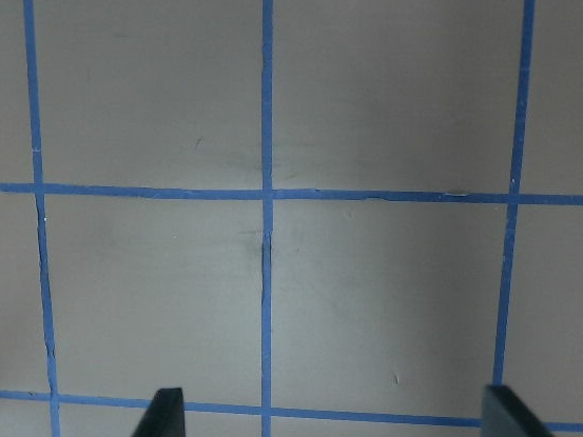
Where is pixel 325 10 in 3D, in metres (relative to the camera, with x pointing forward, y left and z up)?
(0.461, -0.032, 0.197)

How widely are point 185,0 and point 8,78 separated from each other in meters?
0.20

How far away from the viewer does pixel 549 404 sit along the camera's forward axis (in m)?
0.50

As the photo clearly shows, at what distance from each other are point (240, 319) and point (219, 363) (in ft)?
0.18

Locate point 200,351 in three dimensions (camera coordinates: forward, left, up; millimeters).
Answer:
(527, 98, -144)

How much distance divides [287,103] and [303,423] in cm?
34.1

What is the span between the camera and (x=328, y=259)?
0.50 meters

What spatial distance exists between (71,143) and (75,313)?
0.18 m

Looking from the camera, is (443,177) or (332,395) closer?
(443,177)

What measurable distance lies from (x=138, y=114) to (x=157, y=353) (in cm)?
25.5

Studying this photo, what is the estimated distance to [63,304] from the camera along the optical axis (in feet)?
1.75

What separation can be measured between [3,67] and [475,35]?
0.47 m

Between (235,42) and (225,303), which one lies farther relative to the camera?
(225,303)

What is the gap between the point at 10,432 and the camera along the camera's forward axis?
56.4 cm

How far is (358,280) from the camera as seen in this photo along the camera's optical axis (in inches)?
19.67

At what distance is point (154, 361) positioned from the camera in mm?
533

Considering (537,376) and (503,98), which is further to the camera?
(537,376)

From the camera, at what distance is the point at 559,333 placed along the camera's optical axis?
1.609ft

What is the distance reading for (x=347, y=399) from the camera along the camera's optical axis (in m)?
0.52

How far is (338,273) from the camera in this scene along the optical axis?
0.50m

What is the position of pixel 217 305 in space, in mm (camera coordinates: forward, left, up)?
(517, 78, -93)
